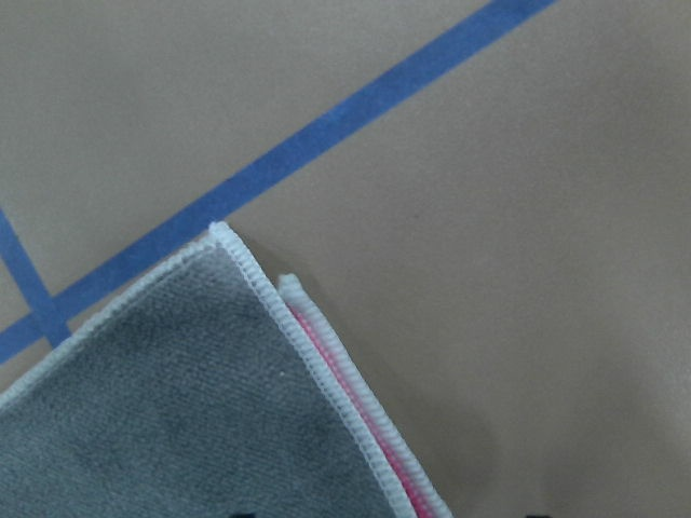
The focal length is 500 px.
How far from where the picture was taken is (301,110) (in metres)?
0.16

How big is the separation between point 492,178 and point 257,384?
9.8 centimetres

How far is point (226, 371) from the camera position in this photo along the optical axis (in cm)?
16.3

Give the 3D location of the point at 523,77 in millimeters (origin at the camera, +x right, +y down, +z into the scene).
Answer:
(51, -52, 143)

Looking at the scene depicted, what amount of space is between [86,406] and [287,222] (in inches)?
3.81

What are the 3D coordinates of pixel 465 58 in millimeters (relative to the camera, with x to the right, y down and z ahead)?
(35, -58, 146)

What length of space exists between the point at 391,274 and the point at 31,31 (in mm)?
151

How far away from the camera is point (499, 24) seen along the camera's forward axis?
0.14 meters

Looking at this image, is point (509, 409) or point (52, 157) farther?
point (52, 157)

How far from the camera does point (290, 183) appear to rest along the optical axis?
15.9 cm

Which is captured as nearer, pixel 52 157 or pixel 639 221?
pixel 639 221

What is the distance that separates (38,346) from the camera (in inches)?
7.19

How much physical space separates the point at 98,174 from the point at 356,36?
99mm

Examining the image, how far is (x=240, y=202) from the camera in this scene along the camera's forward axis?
0.535 ft

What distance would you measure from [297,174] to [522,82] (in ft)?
0.24

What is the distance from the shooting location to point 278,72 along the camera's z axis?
6.18 inches

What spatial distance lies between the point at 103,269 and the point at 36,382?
1.89 inches

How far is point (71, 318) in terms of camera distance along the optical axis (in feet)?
0.59

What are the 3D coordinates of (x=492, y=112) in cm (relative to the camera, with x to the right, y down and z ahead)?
(4.3, -4.2, 14.6)

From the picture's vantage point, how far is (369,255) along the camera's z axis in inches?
6.16

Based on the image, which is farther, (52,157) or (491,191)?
(52,157)
